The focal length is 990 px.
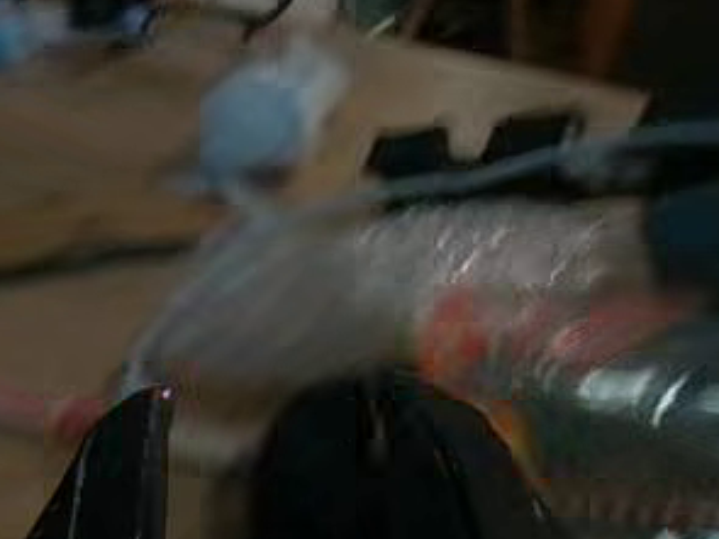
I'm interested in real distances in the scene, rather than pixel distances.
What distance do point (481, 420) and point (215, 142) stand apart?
32.5 centimetres

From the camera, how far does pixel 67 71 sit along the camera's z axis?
51.7 centimetres

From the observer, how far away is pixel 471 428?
0.091 meters

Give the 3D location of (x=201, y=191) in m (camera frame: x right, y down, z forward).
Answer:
(-0.064, -0.032, 0.397)

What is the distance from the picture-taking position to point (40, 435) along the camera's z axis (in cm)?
25.7

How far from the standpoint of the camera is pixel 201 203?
1.273 ft

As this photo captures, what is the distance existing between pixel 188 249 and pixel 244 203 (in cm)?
4.5

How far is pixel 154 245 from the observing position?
0.357 m

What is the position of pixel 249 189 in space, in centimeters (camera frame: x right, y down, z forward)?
(-4.5, -3.3, 40.4)

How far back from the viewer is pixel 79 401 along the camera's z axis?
272 mm

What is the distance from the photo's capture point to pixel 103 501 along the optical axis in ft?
0.258

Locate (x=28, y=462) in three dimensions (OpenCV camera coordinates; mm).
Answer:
(-85, 50, 248)

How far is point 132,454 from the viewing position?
8.7cm

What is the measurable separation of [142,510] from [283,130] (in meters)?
0.332

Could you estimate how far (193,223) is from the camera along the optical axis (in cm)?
37.3
